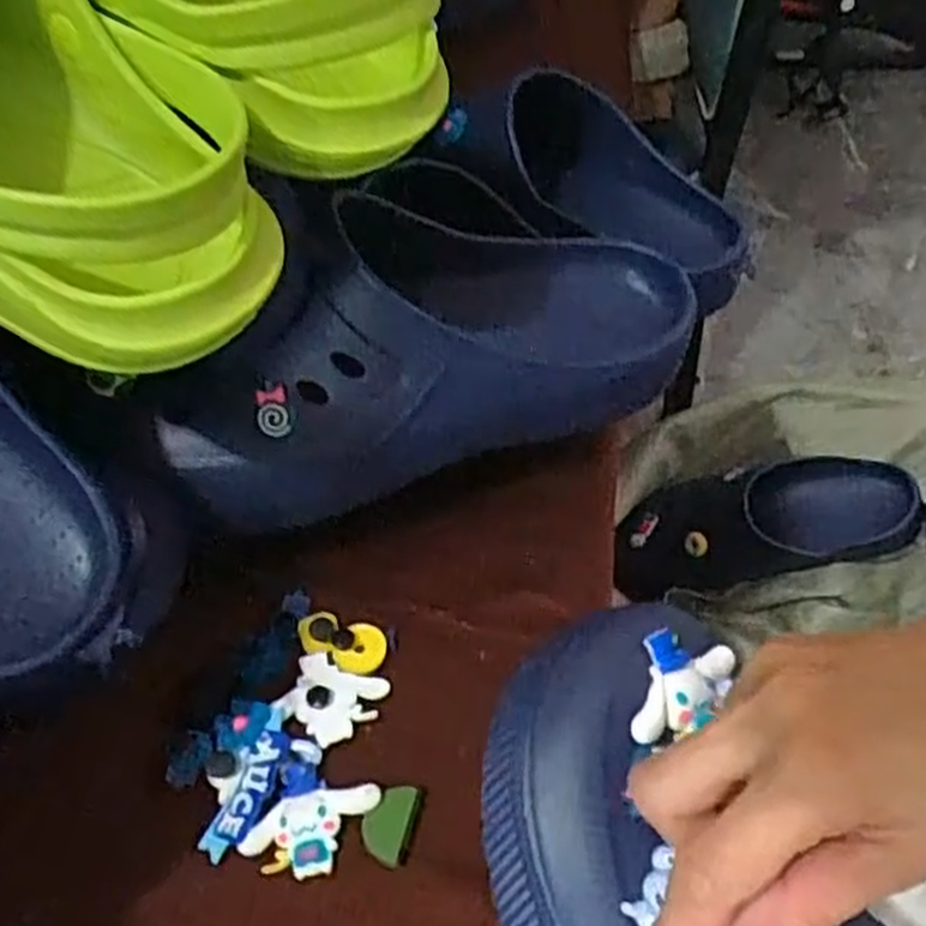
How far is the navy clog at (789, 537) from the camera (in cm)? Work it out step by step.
Opposite edges: (613, 562), (925, 503)
True size ≈ 32.6 cm
Size in the image = √((925 − 613)² + (562 − 503)²) = 318 px
Focal length ≈ 940 px
Depth = focal length × true size ÷ size in the image = 940 × 32.6 ÷ 318 = 96.4 cm
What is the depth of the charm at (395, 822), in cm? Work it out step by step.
Opposite edges: (410, 785), (385, 867)
True size ≈ 3.4 cm
Size in the image = √((410 − 385)² + (867 − 785)²) = 86 px
Depth = focal length × true size ÷ size in the image = 940 × 3.4 ÷ 86 = 37.2 cm
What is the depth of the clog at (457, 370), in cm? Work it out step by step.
Opposite edges: (159, 438), (680, 269)
True size ≈ 24.8 cm
Size in the image = √((680 − 159)² + (438 − 269)²) = 548 px
Depth = focal length × true size ÷ size in the image = 940 × 24.8 ÷ 548 = 42.5 cm
